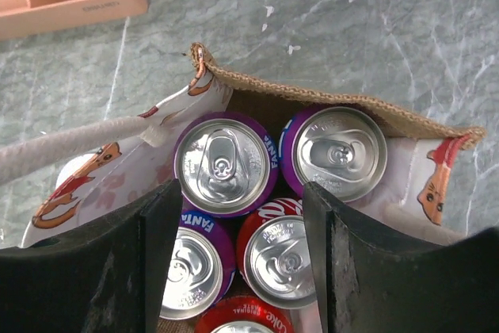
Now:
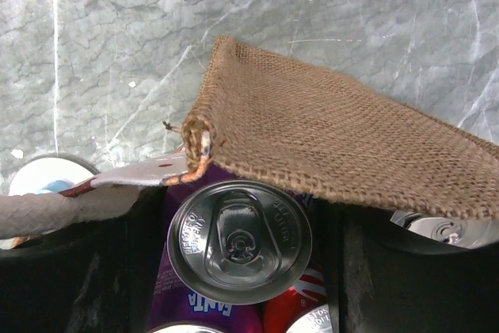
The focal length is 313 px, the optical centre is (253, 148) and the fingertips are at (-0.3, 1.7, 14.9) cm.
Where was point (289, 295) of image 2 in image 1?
[255, 217]
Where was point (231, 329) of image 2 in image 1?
[210, 239]
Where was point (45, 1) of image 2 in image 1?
[115, 48]
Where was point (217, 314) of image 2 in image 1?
[200, 228]
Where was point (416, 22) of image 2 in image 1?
[365, 71]
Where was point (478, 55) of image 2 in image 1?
[415, 96]
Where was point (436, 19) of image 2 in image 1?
[380, 70]
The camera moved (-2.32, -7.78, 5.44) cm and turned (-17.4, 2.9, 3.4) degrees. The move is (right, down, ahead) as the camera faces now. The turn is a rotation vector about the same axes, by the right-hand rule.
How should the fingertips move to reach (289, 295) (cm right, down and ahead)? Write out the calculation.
Same point in image 1: (255, 217)
Lens distortion: small
Without the rotation = (255, 217) rotated by (17.4, -2.9, -3.4) degrees = (240, 121)
Parallax in y = 121 - 295 = -174 px
Pixels from centre = 121 - 148 = -27 px
Depth = (focal length * move down - pixels from centre * move ahead) / parallax = (313 * (-7.78) - (-27) * 5.44) / (-174) = (-2435.14 - (-146.88)) / (-174) = -2288.26 / (-174) = 13.2 cm
Right of the camera = (x - centre x) * depth / focal length = (289 - 253) * 13.2 / 313 = 1.5 cm
Down from the camera = (y - centre y) * depth / focal length = (295 - 148) * 13.2 / 313 = 6.2 cm
Offset = (right, down, depth) - fingertips = (1.5, 6.2, 13.2) - (-0.3, 1.7, 14.9) = (1.8, 4.5, -1.7) cm
Would the fingertips close on that exact spot? maybe
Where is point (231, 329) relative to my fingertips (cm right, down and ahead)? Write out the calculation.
Same point in image 1: (210, 239)
Lens distortion: small
Without the rotation = (210, 239) rotated by (17.4, -2.9, -3.4) degrees = (198, 145)
Parallax in y = 145 - 329 = -184 px
Pixels from centre = 145 - 148 = -3 px
Depth = (focal length * move down - pixels from centre * move ahead) / parallax = (313 * (-7.78) - (-3) * 5.44) / (-184) = (-2435.14 - (-16.32)) / (-184) = -2418.82 / (-184) = 13.1 cm
Right of the camera = (x - centre x) * depth / focal length = (231 - 253) * 13.1 / 313 = -0.9 cm
Down from the camera = (y - centre y) * depth / focal length = (329 - 148) * 13.1 / 313 = 7.6 cm
Offset = (right, down, depth) - fingertips = (-0.9, 7.6, 13.1) - (-0.3, 1.7, 14.9) = (-0.6, 5.9, -1.8) cm
Would the fingertips close on that exact spot? no
